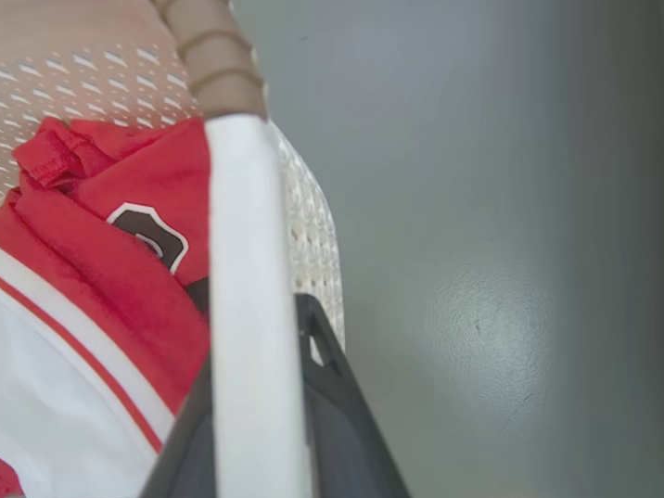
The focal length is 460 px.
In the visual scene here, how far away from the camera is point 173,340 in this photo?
15.3 centimetres

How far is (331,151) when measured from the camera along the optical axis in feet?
1.221

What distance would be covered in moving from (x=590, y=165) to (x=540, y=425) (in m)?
0.181

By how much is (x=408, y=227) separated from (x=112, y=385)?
0.839 ft

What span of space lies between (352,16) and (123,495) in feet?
1.271

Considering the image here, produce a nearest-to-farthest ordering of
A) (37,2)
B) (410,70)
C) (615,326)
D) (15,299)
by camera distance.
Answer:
(37,2), (15,299), (615,326), (410,70)

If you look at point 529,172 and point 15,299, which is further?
point 529,172

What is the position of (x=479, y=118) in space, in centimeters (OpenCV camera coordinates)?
(10.8, -9.6, 36.2)

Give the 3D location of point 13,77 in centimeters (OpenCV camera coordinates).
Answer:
(-12.0, -6.6, 15.6)

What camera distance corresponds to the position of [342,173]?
1.203 feet

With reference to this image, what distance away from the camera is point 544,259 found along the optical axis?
33.8 cm

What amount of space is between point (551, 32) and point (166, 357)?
36.0 centimetres

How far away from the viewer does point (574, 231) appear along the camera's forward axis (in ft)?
1.110

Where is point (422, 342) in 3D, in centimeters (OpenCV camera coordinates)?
(6.4, 6.8, 34.0)

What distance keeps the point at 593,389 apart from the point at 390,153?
21.4 cm

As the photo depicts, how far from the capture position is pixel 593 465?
1.027ft

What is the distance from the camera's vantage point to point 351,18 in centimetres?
39.5

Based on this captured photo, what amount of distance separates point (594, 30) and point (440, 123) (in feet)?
0.398

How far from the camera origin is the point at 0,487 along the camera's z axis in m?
0.189

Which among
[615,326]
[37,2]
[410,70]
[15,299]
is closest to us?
[37,2]

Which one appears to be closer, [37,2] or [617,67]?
[37,2]

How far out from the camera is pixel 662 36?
345 mm
